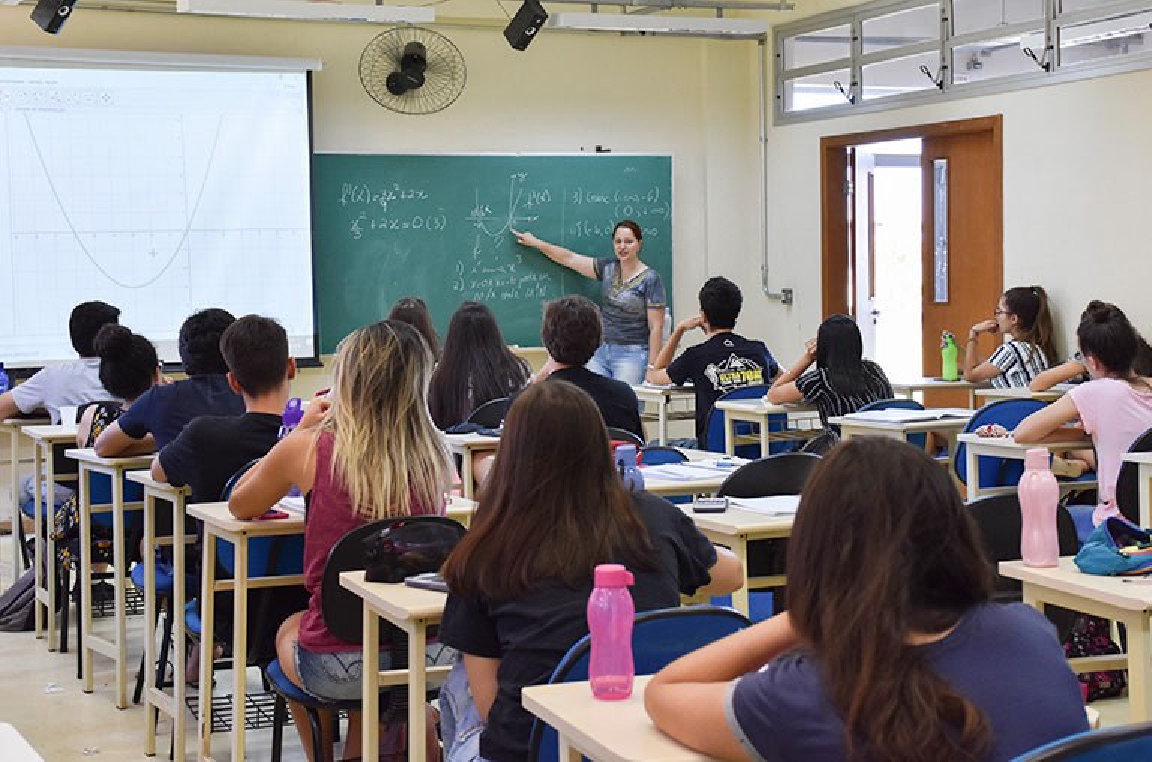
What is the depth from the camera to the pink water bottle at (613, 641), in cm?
222.7
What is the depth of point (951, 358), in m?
8.242
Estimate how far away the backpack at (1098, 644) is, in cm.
447.3
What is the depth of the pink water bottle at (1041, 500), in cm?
313.3
